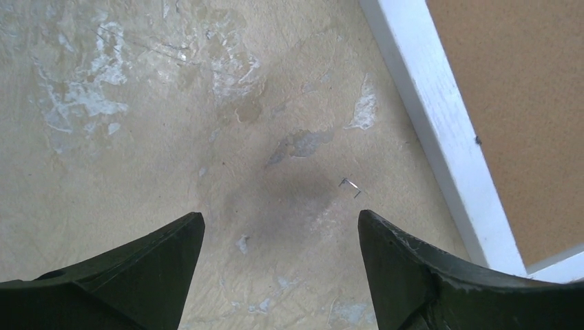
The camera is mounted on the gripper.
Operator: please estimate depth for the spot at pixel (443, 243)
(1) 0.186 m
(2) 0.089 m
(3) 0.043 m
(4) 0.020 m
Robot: 1
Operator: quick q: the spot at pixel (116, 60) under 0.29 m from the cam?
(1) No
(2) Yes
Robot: 2
